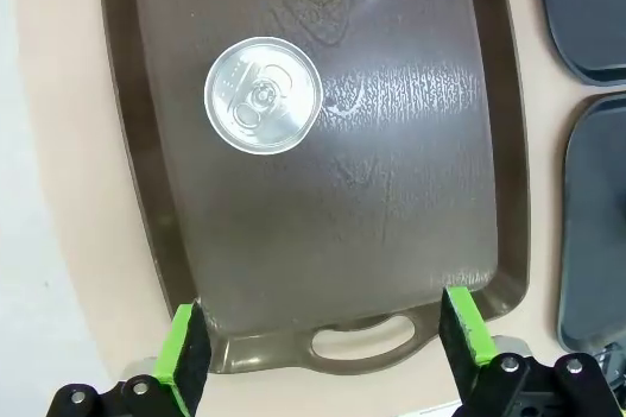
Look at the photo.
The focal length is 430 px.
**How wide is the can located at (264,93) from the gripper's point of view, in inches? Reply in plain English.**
The true width of the can located at (264,93) is 2.1 inches.

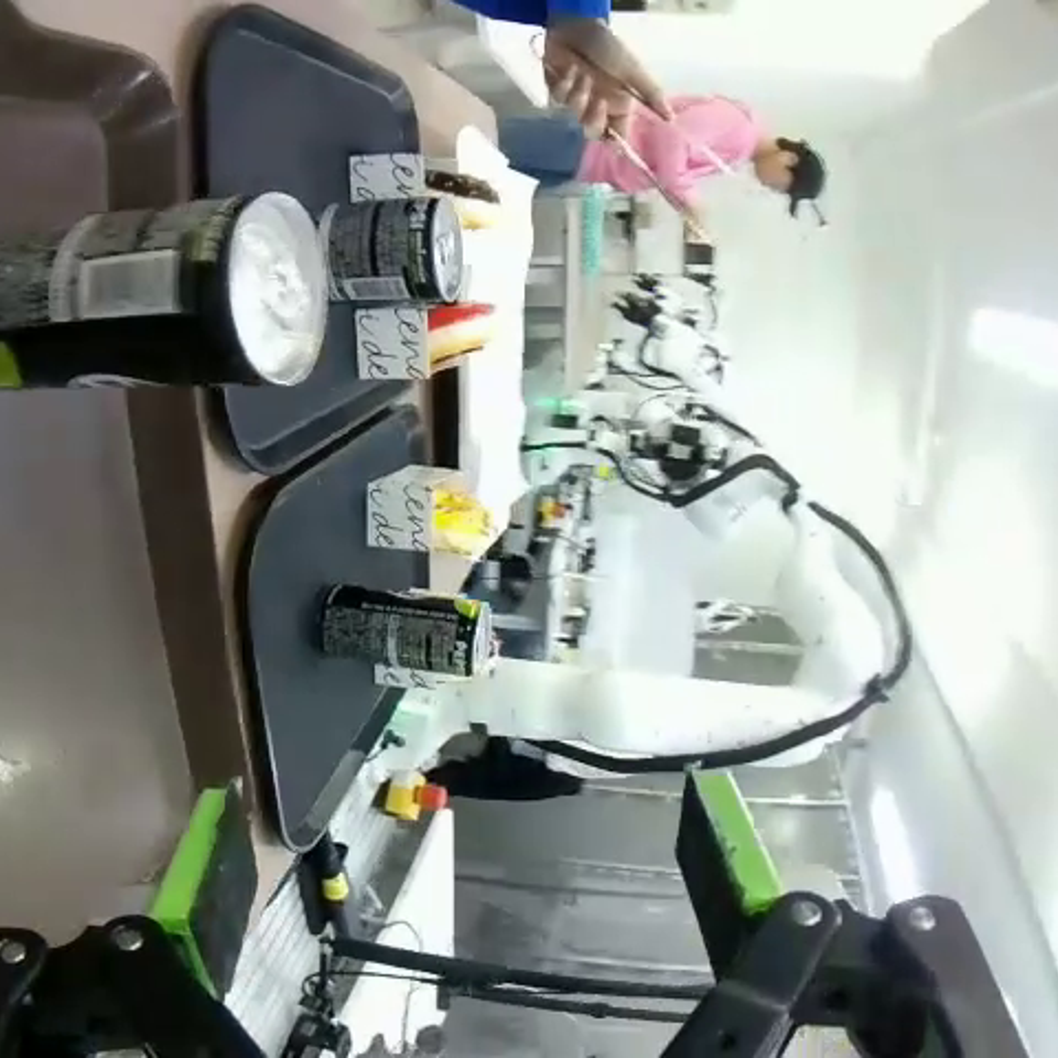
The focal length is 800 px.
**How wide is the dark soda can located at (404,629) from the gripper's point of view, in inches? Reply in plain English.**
The true width of the dark soda can located at (404,629) is 1.9 inches.

